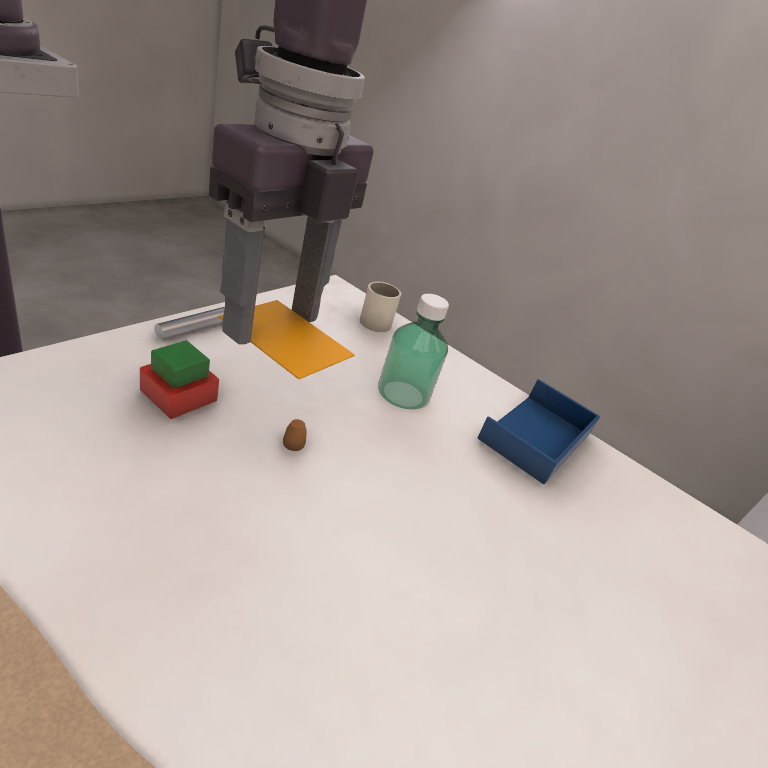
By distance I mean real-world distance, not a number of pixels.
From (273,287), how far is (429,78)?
1036 millimetres

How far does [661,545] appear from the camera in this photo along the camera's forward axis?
0.555 meters

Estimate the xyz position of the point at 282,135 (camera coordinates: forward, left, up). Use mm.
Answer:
(343, 65, 159)

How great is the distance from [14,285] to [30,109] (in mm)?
838

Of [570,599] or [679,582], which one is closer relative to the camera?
[570,599]

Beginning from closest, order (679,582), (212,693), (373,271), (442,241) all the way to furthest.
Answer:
(212,693)
(679,582)
(442,241)
(373,271)

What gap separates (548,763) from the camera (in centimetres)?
35.6

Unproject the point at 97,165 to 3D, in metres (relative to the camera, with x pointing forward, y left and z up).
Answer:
(2.511, 1.339, 1.021)

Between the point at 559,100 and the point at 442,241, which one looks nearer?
the point at 559,100

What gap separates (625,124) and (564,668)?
5.563 ft

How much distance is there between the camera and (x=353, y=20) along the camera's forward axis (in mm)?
327

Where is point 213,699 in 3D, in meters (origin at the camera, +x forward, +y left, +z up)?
(0.337, 0.107, -0.198)

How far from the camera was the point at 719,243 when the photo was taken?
5.199 ft

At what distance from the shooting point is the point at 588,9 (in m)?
1.604

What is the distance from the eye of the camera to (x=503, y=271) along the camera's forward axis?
2.041 m

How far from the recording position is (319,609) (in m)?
0.403

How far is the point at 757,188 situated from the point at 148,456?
1.714 m

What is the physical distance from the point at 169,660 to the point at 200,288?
2.040 m

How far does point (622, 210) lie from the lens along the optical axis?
171.9 cm

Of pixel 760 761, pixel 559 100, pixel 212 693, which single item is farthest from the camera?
pixel 559 100

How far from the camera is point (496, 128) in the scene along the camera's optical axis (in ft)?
6.189

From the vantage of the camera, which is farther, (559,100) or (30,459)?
(559,100)

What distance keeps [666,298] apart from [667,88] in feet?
1.996
